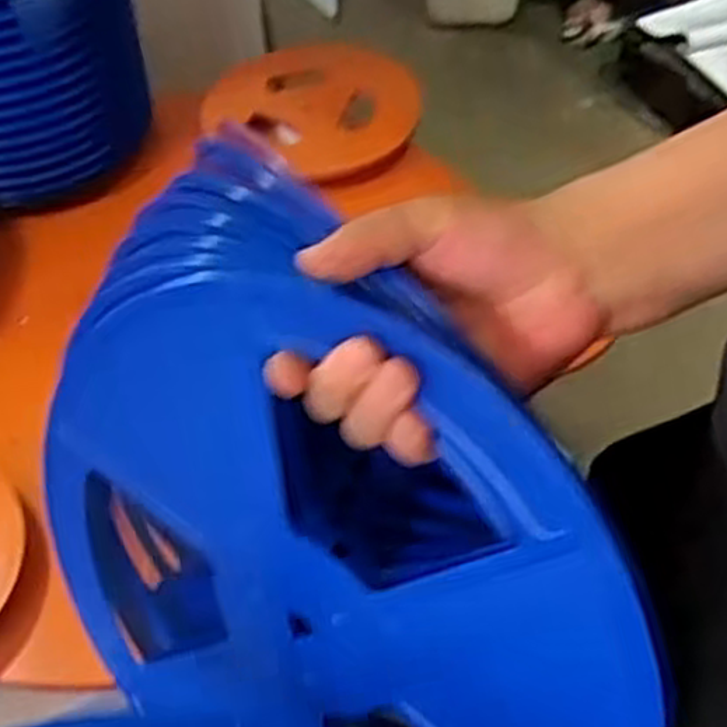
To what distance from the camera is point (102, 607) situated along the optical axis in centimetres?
54.1

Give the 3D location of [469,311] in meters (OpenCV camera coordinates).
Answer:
(0.041, -0.019, 0.407)

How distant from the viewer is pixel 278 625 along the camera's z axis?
0.467 meters

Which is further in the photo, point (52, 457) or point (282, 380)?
point (52, 457)

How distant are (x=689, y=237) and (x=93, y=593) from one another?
0.349 m

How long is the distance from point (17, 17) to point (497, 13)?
1.660 m

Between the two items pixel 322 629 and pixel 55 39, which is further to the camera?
pixel 55 39

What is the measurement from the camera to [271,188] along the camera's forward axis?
0.448 metres

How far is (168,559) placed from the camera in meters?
0.571

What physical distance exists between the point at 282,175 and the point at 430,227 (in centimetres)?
9.9

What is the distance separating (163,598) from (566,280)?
1.017 ft

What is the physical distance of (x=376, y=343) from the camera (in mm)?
376

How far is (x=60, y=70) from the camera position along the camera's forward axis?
46.12 inches

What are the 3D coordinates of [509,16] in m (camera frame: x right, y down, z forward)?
(0.340, -0.820, 2.567)

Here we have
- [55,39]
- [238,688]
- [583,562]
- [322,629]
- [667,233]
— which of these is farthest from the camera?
[55,39]

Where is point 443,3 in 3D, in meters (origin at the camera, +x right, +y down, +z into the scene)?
(0.178, -0.825, 2.480)

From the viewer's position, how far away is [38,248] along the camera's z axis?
4.137 feet

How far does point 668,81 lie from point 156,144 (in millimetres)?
1260

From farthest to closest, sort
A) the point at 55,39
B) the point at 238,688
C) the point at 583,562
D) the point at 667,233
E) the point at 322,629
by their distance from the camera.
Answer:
the point at 55,39 > the point at 238,688 > the point at 322,629 > the point at 667,233 > the point at 583,562

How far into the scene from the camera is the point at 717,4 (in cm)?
214.4

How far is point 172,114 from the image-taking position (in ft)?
4.308

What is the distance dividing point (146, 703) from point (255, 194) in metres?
0.293
